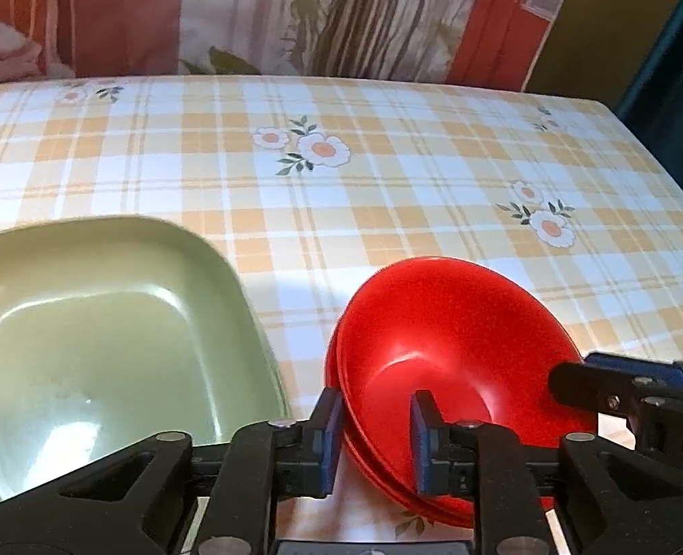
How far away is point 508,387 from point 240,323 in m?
0.124

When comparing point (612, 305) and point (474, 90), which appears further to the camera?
point (474, 90)

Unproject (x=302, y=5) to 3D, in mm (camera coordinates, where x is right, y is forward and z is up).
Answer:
(-41, 444, 266)

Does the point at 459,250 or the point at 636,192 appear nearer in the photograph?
the point at 459,250

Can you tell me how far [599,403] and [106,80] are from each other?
429 millimetres

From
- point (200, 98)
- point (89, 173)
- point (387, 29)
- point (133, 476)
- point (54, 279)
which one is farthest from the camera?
point (387, 29)

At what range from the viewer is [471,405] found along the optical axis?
220 mm

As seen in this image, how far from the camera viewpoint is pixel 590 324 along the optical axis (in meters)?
0.307

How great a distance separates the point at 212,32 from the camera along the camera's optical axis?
1.482ft

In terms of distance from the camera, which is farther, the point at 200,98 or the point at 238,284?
the point at 200,98

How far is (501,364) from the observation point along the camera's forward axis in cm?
22.3

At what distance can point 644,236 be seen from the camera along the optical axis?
387 mm

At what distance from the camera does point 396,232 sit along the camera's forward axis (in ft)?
1.057

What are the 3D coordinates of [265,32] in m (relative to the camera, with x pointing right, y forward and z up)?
(-0.080, 0.464, 0.246)

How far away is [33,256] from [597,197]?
1.402 ft

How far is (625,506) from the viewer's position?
0.204ft

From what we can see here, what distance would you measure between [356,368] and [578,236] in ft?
0.825

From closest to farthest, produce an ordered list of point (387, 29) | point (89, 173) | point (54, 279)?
point (54, 279), point (89, 173), point (387, 29)

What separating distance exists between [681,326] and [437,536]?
10.35 inches

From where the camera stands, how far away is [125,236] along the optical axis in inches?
8.67

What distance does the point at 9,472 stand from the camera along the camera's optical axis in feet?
0.534

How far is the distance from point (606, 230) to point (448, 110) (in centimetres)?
18.0

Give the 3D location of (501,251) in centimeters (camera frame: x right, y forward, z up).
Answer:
(10.9, 33.3, 1.8)
